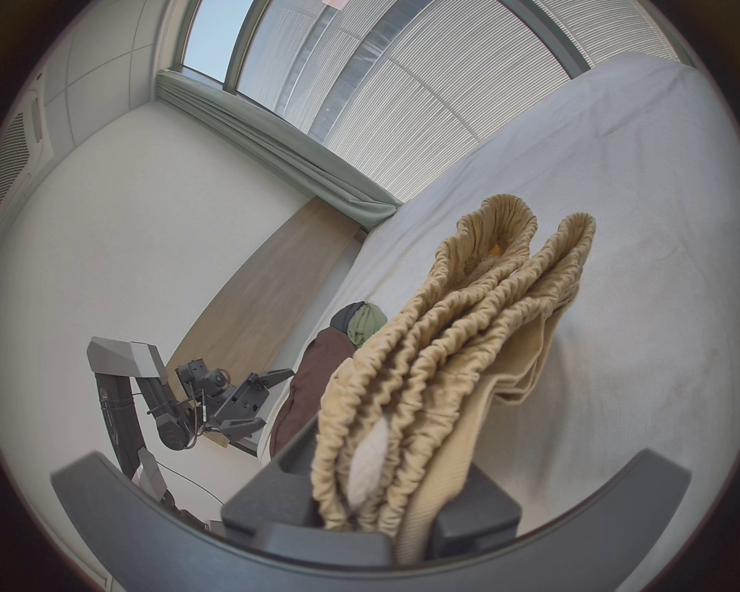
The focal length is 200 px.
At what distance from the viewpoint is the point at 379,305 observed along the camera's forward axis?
0.54 metres

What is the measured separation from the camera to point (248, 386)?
273 millimetres

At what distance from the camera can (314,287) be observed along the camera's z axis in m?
1.07

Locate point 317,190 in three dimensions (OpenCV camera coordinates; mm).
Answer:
(-328, -682, 1172)

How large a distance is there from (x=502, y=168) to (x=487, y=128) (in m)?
0.66

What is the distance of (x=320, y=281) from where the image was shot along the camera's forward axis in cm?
110.1

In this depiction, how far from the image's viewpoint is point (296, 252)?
108.1 cm

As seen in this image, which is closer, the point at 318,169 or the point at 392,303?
the point at 392,303

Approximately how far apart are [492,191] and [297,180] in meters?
1.18

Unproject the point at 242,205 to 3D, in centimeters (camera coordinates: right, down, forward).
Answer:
(-76.2, -55.3, 101.9)

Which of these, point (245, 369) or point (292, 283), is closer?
point (245, 369)

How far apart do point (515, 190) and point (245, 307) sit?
1.06 metres

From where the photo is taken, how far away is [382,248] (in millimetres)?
862

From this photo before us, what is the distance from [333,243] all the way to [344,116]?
77.9cm

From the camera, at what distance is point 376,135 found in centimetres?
96.3

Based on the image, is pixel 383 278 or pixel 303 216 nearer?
pixel 383 278

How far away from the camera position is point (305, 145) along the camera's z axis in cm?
100.2

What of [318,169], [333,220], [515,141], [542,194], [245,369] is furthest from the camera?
[333,220]

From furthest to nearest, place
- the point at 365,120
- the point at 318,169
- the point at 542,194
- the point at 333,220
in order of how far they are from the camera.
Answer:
the point at 333,220
the point at 318,169
the point at 365,120
the point at 542,194

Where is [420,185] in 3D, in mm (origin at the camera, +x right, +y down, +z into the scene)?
(317, -688, 1115)

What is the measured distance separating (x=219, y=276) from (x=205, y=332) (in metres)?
0.28

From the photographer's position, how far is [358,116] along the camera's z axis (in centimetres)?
90.0

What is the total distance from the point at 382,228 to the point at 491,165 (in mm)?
723
